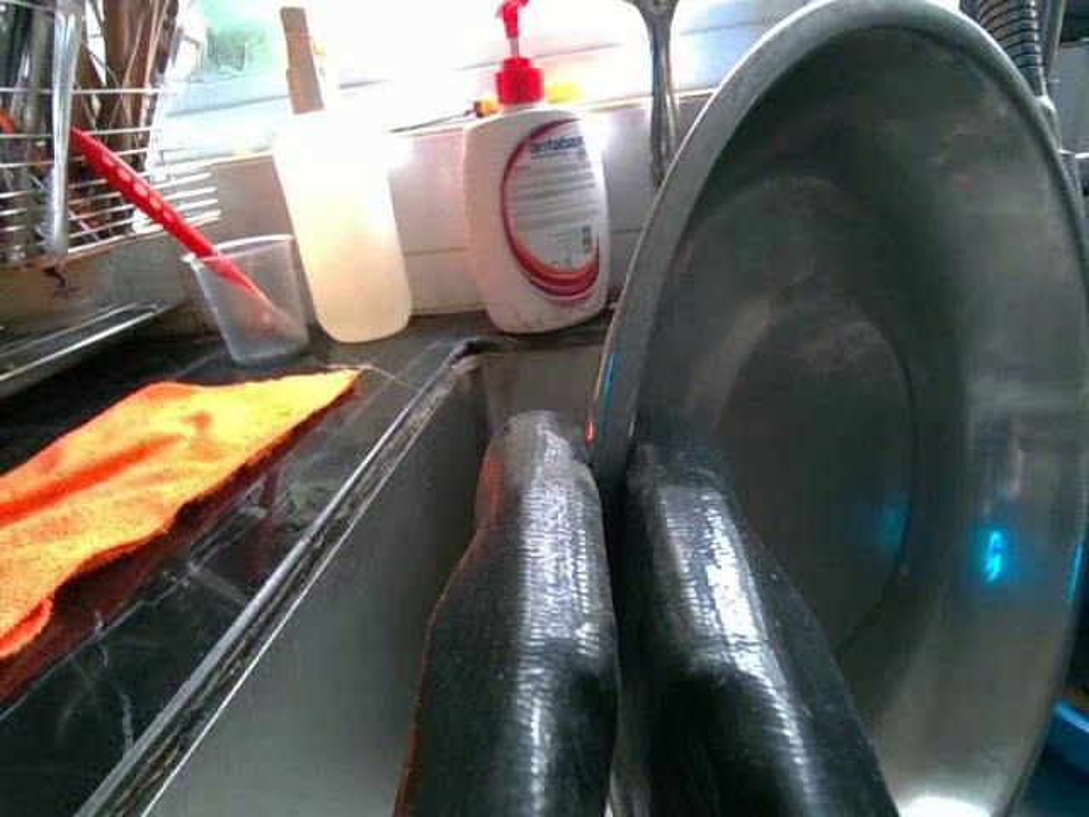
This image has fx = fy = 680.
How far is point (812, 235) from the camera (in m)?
0.154
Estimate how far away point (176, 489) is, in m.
0.281
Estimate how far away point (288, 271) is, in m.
0.450
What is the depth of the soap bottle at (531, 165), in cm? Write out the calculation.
True span ≈ 8.4 cm
Opposite edges: (463, 171), (599, 160)
Span in the image = √((599 − 463)² + (171 − 160)²) = 136 px
Distance from the camera = focal length × true span ÷ span in the image = 680 × 8.4 ÷ 136 = 42.0 cm
